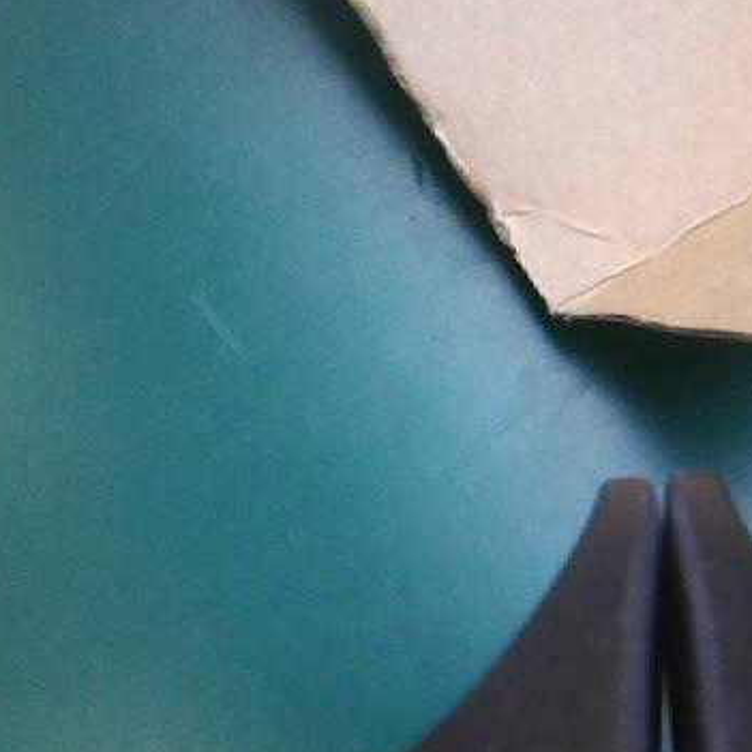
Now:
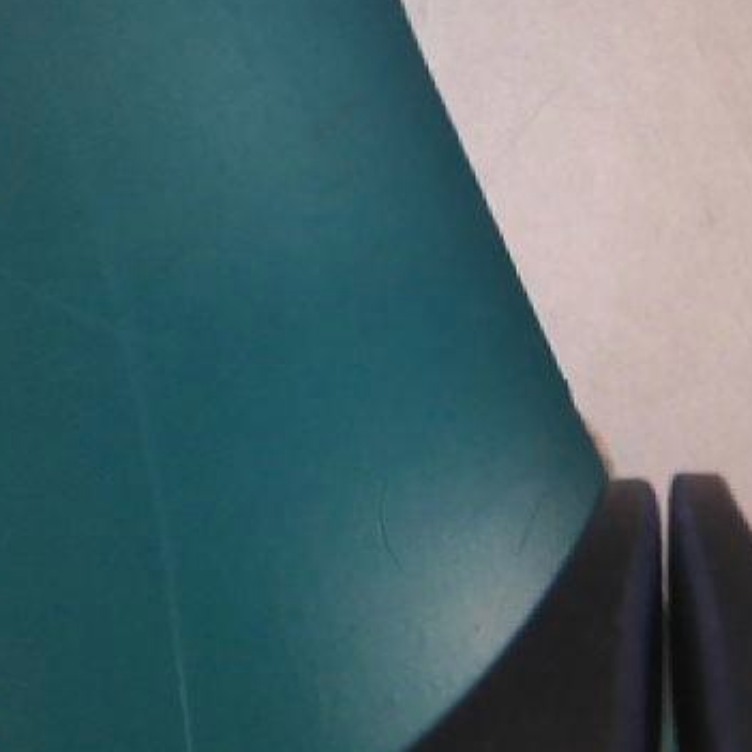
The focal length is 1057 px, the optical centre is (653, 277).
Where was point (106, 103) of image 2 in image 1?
out of view
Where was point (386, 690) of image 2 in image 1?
out of view
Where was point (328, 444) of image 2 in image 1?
out of view
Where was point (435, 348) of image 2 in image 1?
[9, 28]
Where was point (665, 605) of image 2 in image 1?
on the gripper
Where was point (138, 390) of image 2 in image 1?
out of view
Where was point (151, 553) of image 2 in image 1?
out of view
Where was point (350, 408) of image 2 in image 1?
out of view
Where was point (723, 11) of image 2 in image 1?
out of view
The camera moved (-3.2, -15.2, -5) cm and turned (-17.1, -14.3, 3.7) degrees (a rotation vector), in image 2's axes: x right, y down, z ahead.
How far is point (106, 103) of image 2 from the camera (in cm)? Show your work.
Same point in image 1: out of view, so can't triangulate
Depth ≈ 34.3 cm
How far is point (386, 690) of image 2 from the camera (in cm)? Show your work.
Same point in image 1: out of view, so can't triangulate
Depth ≈ 30.8 cm
